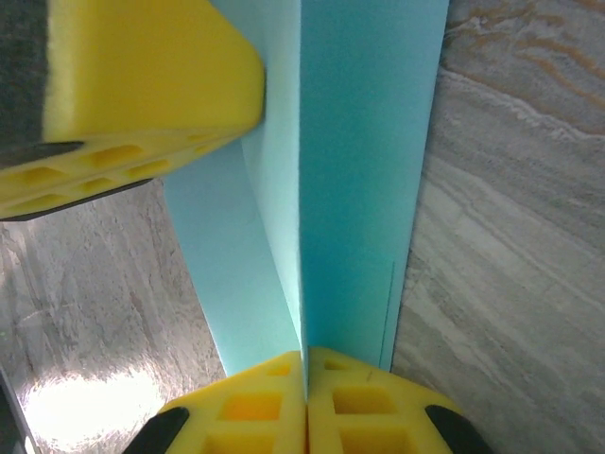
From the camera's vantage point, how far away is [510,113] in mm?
71

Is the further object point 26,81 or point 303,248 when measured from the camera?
point 303,248

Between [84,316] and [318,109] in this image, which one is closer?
[318,109]

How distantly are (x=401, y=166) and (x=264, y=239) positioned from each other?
0.049 metres

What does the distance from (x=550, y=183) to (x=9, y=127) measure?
0.279ft

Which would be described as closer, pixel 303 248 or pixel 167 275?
pixel 303 248

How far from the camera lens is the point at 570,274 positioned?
65 mm

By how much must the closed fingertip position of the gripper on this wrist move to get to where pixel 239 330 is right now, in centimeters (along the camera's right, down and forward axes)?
(-2.0, -0.5, 1.7)

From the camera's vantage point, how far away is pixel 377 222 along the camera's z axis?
3.25 inches

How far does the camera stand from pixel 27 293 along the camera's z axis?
8.97 inches

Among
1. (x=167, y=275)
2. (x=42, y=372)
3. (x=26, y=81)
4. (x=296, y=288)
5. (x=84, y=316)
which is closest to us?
(x=26, y=81)

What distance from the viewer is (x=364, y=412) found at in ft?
0.238

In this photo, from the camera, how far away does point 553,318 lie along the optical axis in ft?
0.217

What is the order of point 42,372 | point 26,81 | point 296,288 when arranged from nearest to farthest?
point 26,81 → point 296,288 → point 42,372

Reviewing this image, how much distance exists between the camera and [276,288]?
0.108m

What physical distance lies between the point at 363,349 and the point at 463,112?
0.057m

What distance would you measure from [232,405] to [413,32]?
0.084 meters

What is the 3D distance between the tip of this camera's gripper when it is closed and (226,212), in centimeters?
5.3

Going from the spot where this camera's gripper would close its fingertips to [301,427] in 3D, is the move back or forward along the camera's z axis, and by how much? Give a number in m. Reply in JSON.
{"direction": "back", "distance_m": 0.034}

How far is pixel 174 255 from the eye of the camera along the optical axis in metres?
0.136

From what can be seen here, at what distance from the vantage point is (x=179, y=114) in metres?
0.060

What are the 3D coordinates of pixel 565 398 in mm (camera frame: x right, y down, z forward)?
(46, 30, 65)

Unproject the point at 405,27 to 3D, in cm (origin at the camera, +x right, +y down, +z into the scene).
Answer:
(2.1, -4.2, 7.7)

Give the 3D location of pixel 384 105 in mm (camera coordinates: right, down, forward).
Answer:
(17, -26, 80)

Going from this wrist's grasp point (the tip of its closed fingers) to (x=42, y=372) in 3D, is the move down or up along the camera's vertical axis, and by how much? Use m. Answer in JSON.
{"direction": "down", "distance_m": 0.048}

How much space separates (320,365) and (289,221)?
0.121 ft

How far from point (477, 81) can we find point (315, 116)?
0.034 meters
